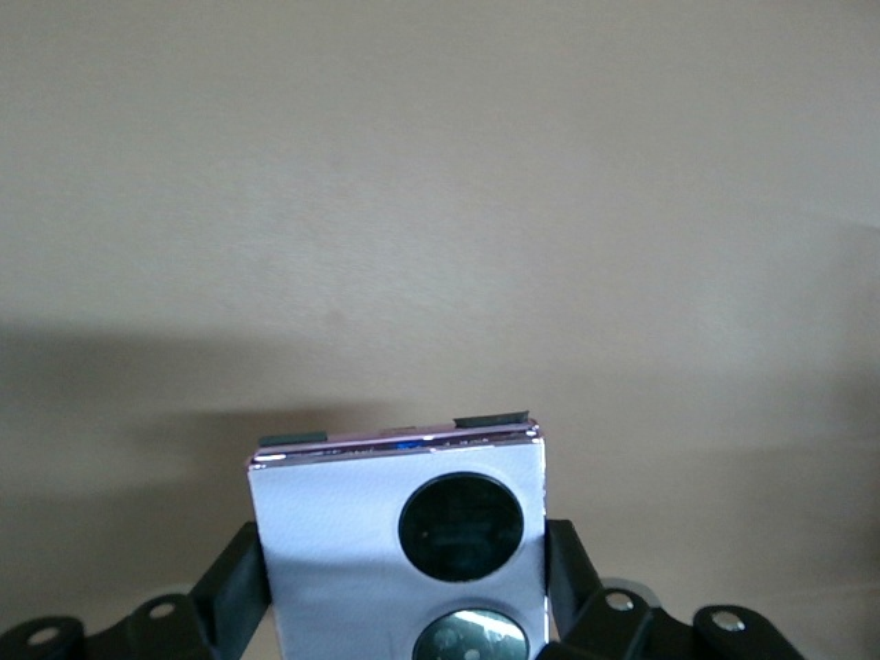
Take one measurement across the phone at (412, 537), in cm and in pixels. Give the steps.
Physical size ≈ 7.3 cm
Edges: (260, 541), (543, 535)
Size in the image = √((543 − 260)² + (541 − 535)²) = 283 px
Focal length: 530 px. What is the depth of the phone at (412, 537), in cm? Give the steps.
Depth = focal length × physical size ÷ size in the image = 530 × 7.3 ÷ 283 = 13.7 cm
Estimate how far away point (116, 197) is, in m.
0.197
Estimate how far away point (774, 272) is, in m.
0.314
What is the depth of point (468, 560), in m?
0.137
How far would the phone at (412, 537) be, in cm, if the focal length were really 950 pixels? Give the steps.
Depth = focal length × physical size ÷ size in the image = 950 × 7.3 ÷ 283 = 24.5 cm
